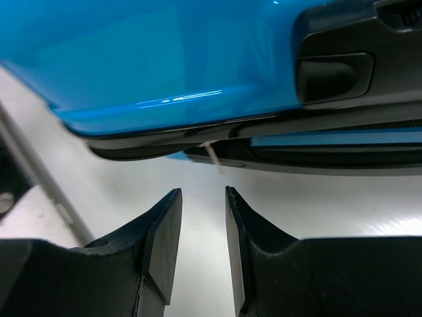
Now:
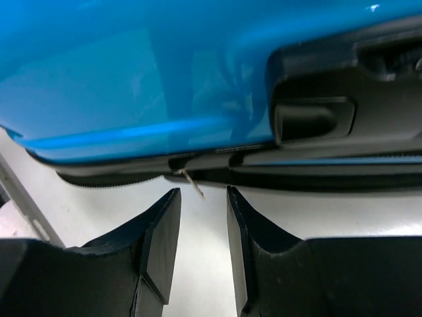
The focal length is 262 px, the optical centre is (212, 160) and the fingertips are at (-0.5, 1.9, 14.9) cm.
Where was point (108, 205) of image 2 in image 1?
[131, 185]
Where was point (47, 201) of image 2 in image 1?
[71, 186]
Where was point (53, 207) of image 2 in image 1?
[77, 189]
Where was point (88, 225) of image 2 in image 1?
[110, 207]
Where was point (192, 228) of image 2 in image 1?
[210, 208]
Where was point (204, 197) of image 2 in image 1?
[224, 175]
